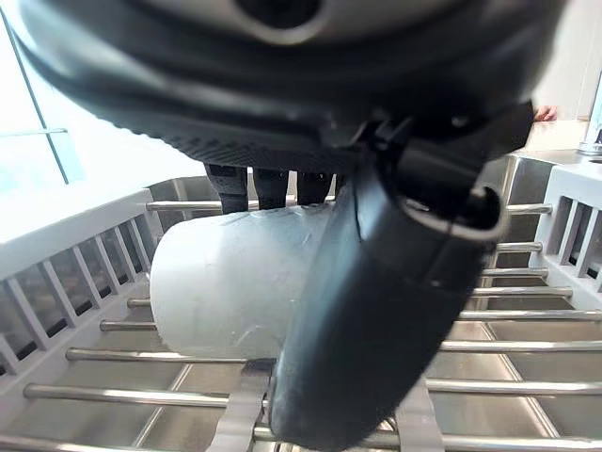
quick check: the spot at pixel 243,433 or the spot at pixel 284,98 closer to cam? The spot at pixel 284,98.
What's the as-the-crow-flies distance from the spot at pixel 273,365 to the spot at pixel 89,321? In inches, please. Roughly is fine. 6 in.
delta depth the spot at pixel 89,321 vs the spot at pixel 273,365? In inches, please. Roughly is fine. 4 in.
